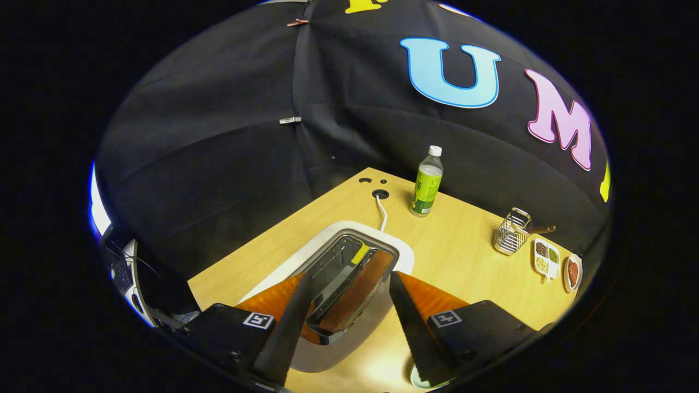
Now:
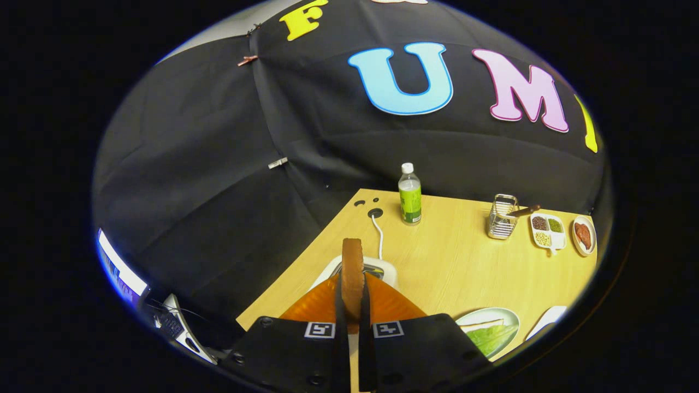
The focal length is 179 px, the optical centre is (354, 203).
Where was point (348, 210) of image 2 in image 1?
[350, 185]
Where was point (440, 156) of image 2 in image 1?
[464, 154]
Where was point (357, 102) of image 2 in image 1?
[396, 80]
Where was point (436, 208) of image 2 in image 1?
[445, 205]
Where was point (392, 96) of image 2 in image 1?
[435, 83]
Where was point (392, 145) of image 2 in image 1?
[419, 130]
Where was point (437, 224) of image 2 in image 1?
[445, 222]
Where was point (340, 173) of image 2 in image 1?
[351, 147]
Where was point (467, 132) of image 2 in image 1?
[499, 138]
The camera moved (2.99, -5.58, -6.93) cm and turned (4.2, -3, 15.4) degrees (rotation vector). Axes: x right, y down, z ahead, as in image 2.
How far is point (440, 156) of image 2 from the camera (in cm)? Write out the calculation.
In image 1: (464, 154)
Lens distortion: too large to triangulate
Estimated depth ~ 55.2 cm
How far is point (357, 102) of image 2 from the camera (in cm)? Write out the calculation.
In image 1: (396, 80)
Lens distortion: too large to triangulate
Estimated depth ~ 55.4 cm
